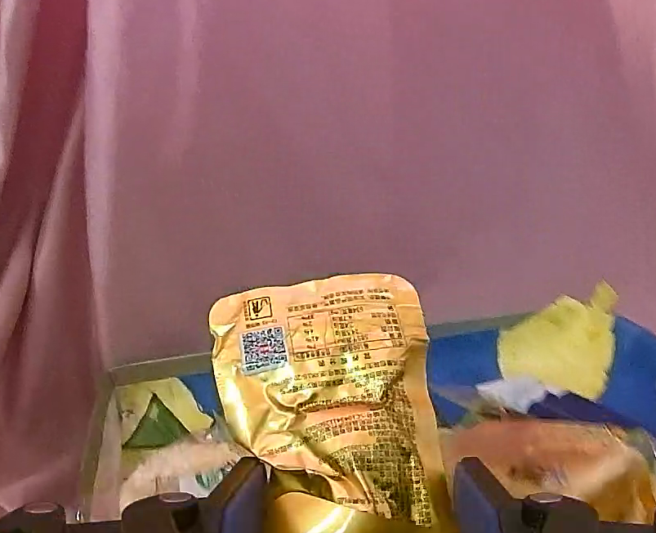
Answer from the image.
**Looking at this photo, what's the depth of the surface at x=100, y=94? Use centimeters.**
approx. 32.3 centimeters

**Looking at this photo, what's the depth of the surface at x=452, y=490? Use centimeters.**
approx. 13.6 centimeters

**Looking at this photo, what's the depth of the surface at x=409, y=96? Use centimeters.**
approx. 42.8 centimeters

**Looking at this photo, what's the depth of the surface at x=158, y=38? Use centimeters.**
approx. 32.0 centimeters

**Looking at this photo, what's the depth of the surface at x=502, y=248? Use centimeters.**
approx. 49.6 centimeters

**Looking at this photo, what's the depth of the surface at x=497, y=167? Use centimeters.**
approx. 48.3 centimeters

